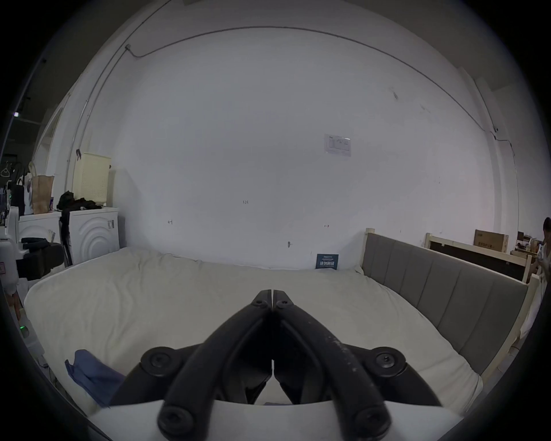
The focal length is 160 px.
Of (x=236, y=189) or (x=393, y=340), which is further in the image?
(x=236, y=189)

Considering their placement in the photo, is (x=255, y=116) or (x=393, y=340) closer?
(x=393, y=340)

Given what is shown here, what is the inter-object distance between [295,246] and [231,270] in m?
0.493

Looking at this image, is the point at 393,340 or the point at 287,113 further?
the point at 287,113

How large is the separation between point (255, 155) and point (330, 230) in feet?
2.600

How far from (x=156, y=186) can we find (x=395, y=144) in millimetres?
2172

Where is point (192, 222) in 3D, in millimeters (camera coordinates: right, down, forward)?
(-654, 15, 1174)

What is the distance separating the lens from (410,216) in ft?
3.867

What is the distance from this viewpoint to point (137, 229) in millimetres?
1176

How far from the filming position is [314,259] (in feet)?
3.929

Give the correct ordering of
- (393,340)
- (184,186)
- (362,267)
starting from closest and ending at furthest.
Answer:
(393,340) → (362,267) → (184,186)

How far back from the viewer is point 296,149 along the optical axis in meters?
1.137

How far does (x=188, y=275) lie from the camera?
0.829 m

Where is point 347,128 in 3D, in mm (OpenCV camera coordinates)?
(596, -763, 1121)

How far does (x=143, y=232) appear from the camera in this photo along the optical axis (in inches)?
46.37

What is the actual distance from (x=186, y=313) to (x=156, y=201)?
108.3 centimetres

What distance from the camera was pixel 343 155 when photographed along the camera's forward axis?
1141mm

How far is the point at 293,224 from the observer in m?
1.179

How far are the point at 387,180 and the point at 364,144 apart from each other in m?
0.359

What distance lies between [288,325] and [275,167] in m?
1.165

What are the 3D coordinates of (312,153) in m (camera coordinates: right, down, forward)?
(0.275, -0.506, 1.140)

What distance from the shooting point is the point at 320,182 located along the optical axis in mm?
1157

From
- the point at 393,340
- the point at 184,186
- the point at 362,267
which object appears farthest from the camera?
the point at 184,186
